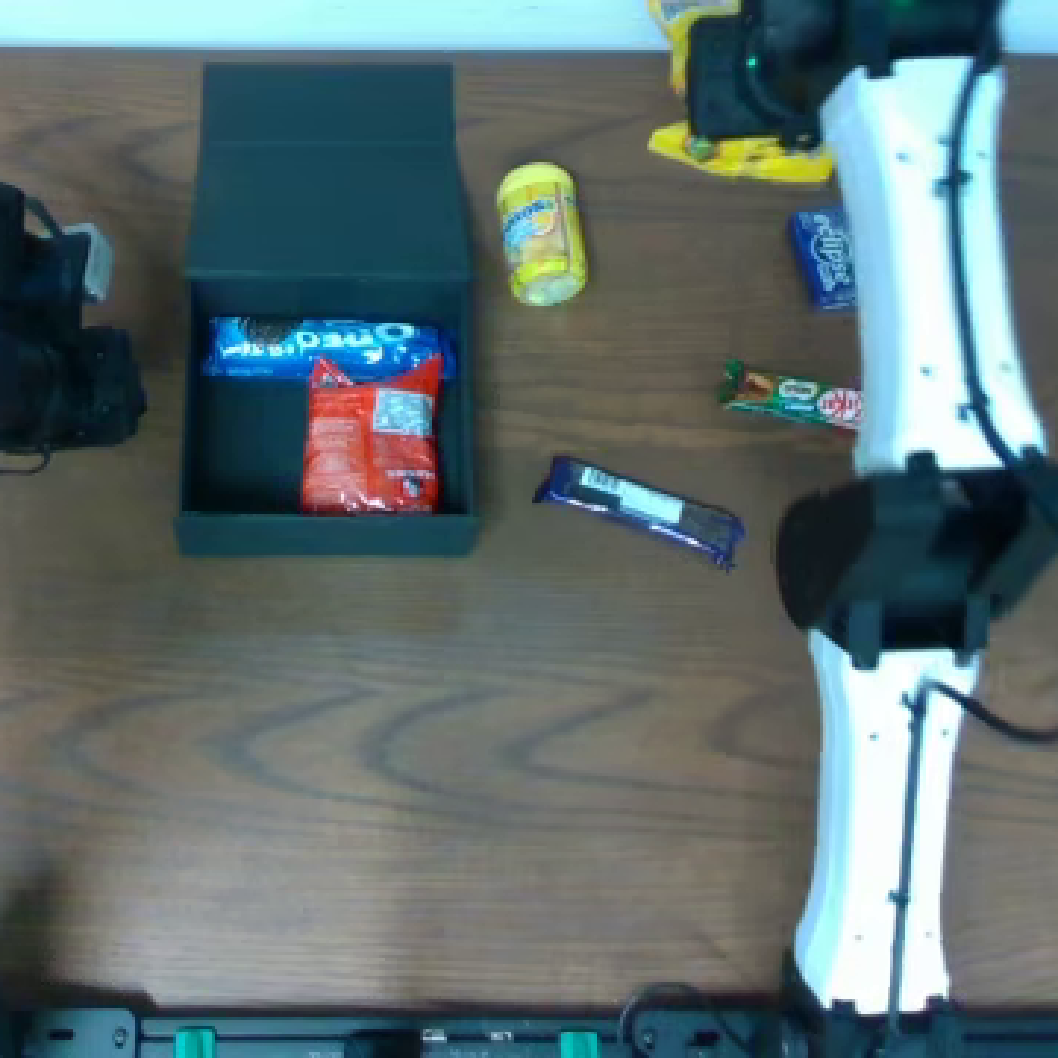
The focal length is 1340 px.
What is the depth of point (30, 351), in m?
0.73
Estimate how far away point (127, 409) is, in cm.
76.7
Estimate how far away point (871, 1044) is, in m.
0.67
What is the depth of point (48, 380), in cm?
73.3
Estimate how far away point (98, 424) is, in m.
0.77
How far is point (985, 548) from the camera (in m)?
0.61
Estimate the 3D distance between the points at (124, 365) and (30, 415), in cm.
6.6
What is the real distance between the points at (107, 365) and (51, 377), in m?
0.04
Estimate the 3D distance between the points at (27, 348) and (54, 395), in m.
0.03
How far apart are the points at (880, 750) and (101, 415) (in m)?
0.45
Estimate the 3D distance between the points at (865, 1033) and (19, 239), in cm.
59.1
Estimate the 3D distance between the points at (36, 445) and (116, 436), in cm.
5.4
